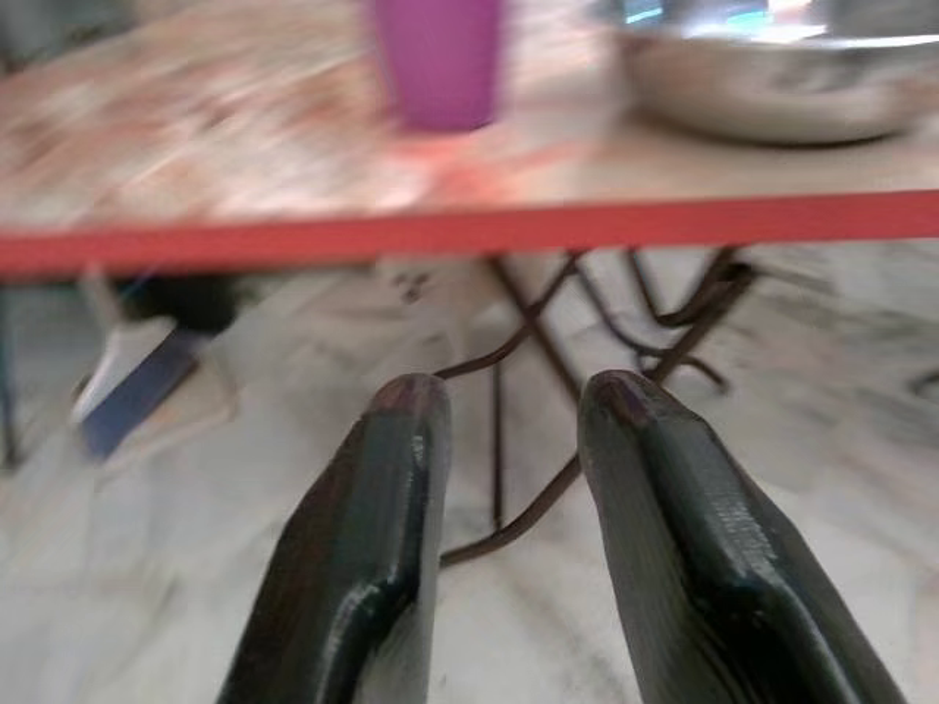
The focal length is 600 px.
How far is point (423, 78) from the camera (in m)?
0.262
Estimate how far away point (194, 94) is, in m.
0.382
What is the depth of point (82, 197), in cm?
25.2
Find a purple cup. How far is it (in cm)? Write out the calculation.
Pixel: (436, 60)
Endpoints: (385, 66), (499, 66)
Span in pixels = 499 - 385 = 114 px
True span ≈ 5.1 cm
Distance = focal length * true span / span in pixels = 600 * 5.1 / 114 = 26.8 cm
